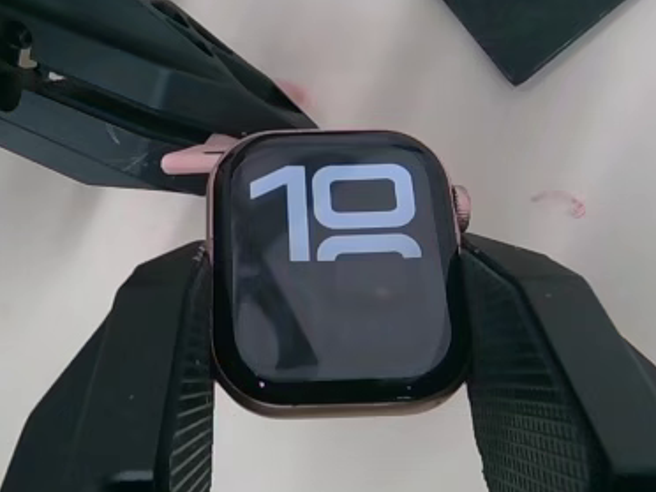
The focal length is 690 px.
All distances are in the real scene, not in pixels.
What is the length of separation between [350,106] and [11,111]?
94 millimetres

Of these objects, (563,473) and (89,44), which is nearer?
(563,473)

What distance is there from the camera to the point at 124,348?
0.229 feet

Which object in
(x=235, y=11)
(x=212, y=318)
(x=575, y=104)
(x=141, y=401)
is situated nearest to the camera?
(x=141, y=401)

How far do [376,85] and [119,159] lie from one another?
8.9 cm

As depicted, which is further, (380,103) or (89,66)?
(380,103)

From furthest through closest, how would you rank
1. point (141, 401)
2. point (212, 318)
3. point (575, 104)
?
point (575, 104), point (212, 318), point (141, 401)

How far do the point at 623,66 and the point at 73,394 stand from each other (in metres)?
0.139

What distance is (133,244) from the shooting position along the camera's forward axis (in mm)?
212

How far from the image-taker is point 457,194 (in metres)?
0.115

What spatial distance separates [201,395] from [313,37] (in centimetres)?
14.1

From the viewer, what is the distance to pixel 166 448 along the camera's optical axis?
6.1cm

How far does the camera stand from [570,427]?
0.065 metres

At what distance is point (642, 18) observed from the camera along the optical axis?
6.16 inches

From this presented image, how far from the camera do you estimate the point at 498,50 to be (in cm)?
16.7

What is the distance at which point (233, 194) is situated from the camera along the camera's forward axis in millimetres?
99

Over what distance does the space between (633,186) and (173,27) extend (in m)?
0.103

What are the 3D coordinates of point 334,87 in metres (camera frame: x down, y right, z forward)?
(-0.044, 0.001, 0.191)

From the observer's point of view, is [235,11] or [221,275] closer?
[221,275]

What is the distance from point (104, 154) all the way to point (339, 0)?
0.102 m

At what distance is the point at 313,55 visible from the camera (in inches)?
7.69

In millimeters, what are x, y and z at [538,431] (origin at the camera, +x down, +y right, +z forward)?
(18, 20, 72)

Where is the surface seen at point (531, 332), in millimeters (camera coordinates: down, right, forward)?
(9, 20, 73)
